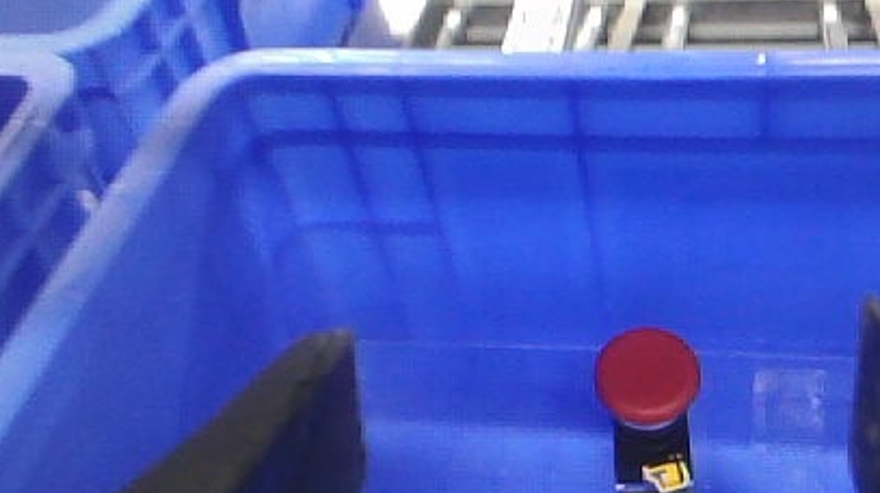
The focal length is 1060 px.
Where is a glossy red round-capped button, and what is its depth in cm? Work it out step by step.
Position in the image: (645, 368)
Edge pixels: (595, 377), (699, 377)
Size in the image = 699 − 595 = 104 px
True size ≈ 3.7 cm
Distance = focal length × true size / size in the image = 1060 × 3.7 / 104 = 37.7 cm
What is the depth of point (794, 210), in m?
0.410
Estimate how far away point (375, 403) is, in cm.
47.4
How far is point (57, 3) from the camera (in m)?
0.771
